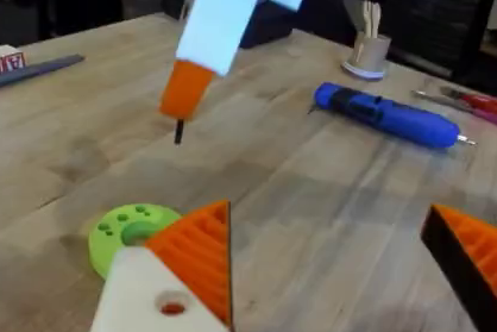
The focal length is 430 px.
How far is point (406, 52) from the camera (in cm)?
172.1
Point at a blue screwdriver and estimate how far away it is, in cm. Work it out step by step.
Pixel: (409, 123)
Endpoints: (315, 95), (475, 143)
Apparent size = √((475 - 315)² + (143 - 95)²) = 167 px
Real size ≈ 24.6 cm
Distance = focal length · real size / apparent size = 430 · 24.6 / 167 = 63.3 cm
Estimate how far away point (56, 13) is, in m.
2.49
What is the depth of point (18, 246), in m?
0.36
